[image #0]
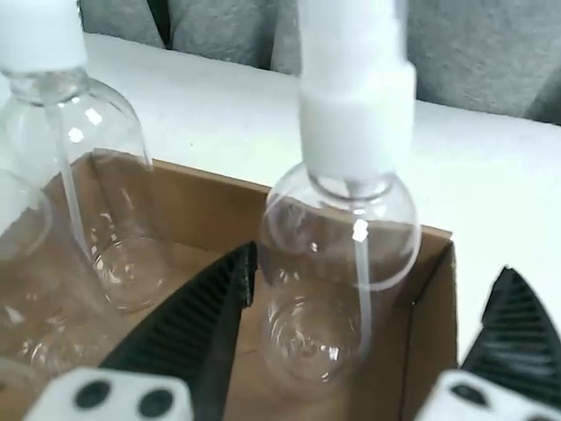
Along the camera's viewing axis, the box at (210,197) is 16 centimetres out.
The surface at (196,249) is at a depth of 19 centimetres.
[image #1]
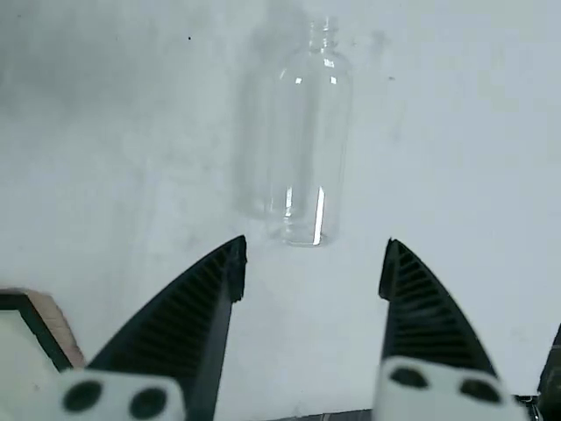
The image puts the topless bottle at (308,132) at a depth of 22 centimetres.
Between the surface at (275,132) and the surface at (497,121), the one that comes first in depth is the surface at (275,132).
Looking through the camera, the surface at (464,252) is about 28 centimetres away.
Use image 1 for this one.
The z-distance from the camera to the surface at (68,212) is 19 centimetres.
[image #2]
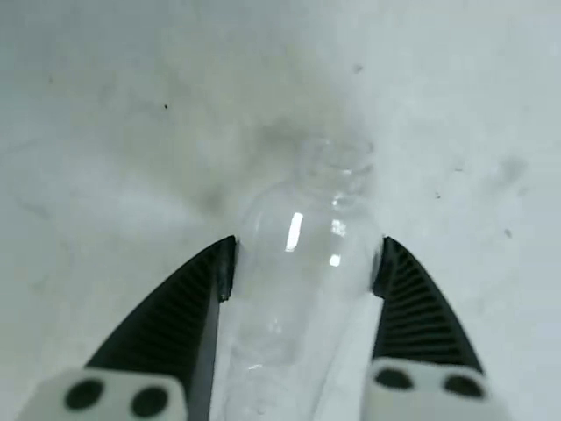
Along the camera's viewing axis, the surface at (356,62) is 12 centimetres out.
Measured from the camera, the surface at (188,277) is 11 centimetres away.
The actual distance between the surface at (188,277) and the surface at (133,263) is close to 4 centimetres.
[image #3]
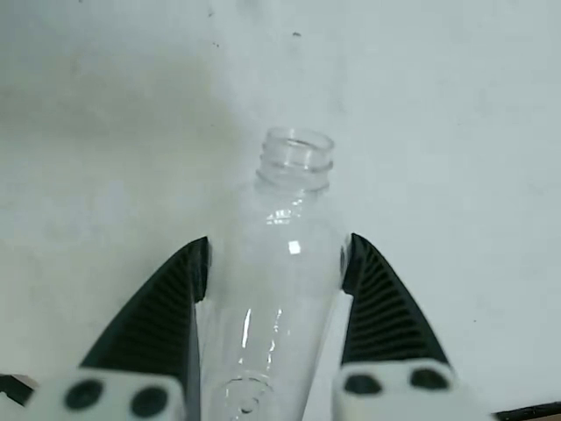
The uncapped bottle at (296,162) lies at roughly 17 centimetres from the camera.
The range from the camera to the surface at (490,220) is 19 centimetres.
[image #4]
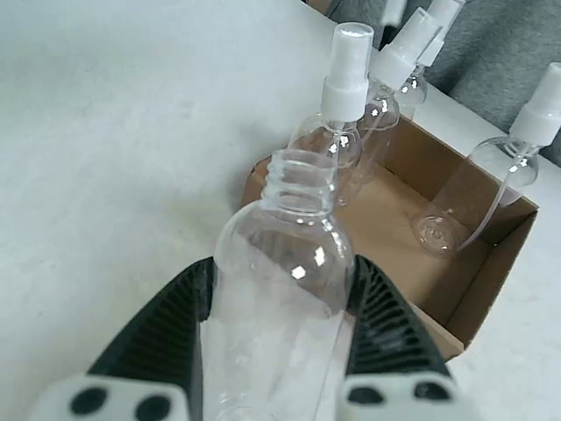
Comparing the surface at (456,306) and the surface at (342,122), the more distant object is the surface at (456,306).
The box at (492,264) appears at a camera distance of 28 centimetres.
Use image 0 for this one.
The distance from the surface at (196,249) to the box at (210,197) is 4 centimetres.
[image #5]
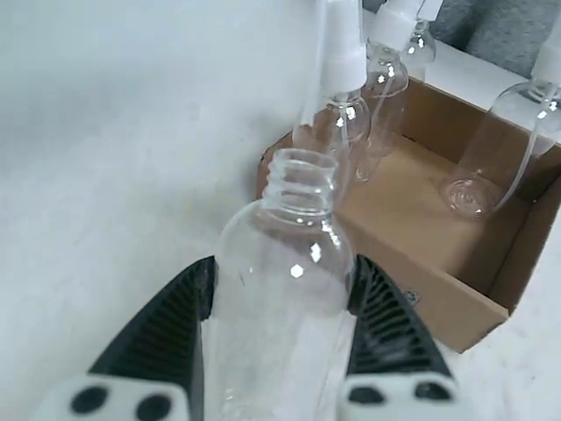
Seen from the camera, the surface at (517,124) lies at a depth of 23 centimetres.
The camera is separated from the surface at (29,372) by 20 centimetres.
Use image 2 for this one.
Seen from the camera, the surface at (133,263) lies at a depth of 14 centimetres.
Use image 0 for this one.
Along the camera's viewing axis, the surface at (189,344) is 9 centimetres out.
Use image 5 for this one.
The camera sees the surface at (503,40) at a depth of 39 centimetres.
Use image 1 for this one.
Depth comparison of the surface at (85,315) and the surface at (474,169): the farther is the surface at (474,169).
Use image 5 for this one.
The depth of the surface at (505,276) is 23 centimetres.
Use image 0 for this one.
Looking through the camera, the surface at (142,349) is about 9 centimetres away.
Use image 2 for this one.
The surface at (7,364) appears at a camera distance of 16 centimetres.
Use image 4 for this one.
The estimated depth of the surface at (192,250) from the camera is 26 centimetres.
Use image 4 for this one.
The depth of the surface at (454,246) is 30 centimetres.
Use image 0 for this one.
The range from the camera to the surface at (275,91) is 30 centimetres.
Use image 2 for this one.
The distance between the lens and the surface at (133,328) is 9 centimetres.
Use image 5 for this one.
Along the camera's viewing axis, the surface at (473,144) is 27 centimetres out.
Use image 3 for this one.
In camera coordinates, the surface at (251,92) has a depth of 16 centimetres.
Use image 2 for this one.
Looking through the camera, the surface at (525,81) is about 12 centimetres away.
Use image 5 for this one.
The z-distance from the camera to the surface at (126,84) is 36 centimetres.
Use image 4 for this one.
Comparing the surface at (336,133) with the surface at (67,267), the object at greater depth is the surface at (67,267).
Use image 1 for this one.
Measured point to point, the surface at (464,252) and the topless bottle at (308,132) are 15 centimetres apart.
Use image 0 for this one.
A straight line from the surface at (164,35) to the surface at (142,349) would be 31 centimetres long.
